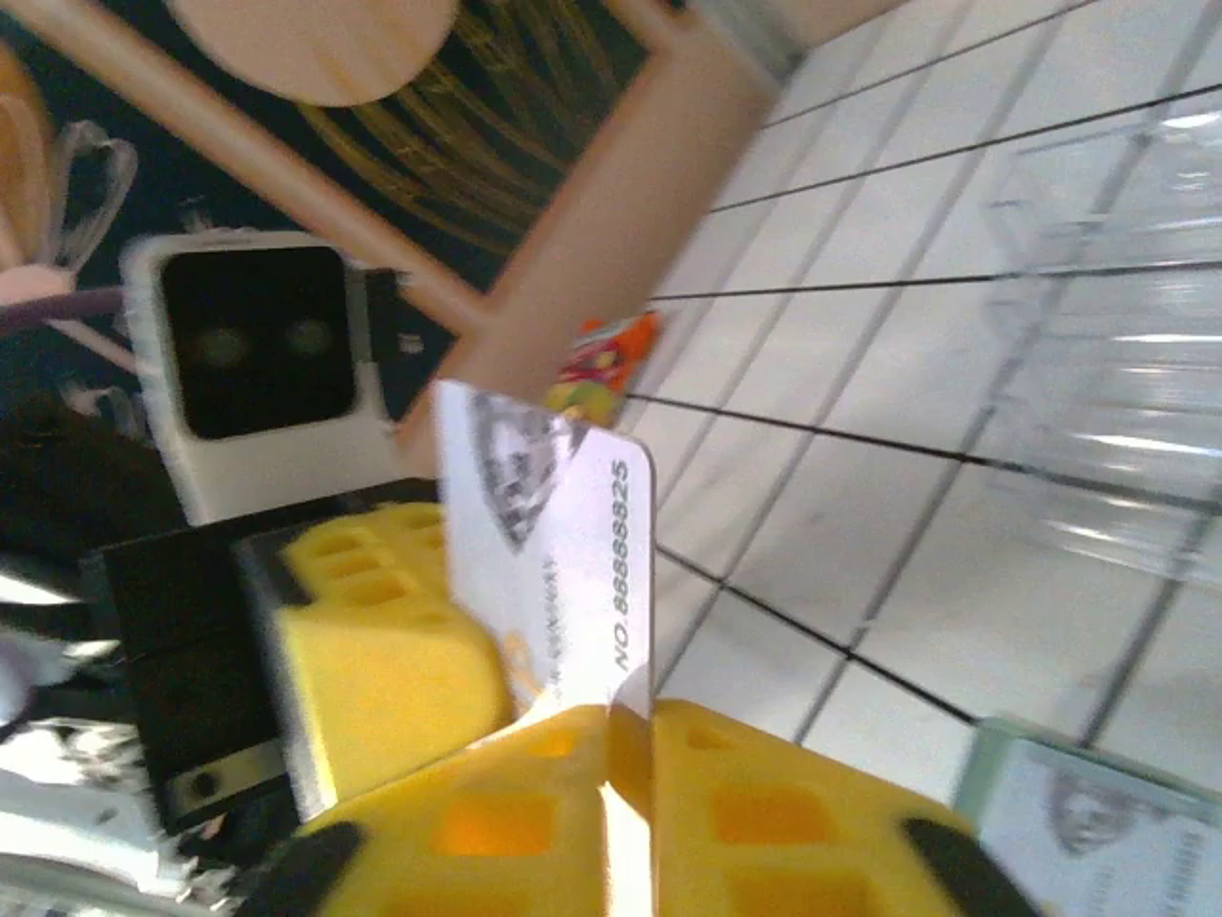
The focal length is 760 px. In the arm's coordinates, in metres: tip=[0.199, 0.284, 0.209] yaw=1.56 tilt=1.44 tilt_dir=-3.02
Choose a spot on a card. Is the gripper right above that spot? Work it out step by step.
Card: at (554, 554)
Going straight down, the gripper lands: below the image
Error right in the image ≈ 0.007 m
Error up in the image ≈ 0.015 m
Image right, in the arm's axes = (cos(yaw), sin(yaw)) = (cos(1.56), sin(1.56)) = (0.011, 1.000)
Image up, in the arm's axes = (-sin(yaw), cos(yaw)) = (-1.000, 0.011)
Move = error right × image right + error up × image up = 0.007 × (0.011, 1.000) + 0.015 × (-1.000, 0.011) = (-0.015, 0.007) m
Goal = tip + move = (0.199, 0.284) + (-0.015, 0.007) = (0.184, 0.291) m
Distance to move = √((-0.015)² + 0.007²) = 0.017 m
Lined up (within 0.02 m)? 0.017 < 0.02, so yes
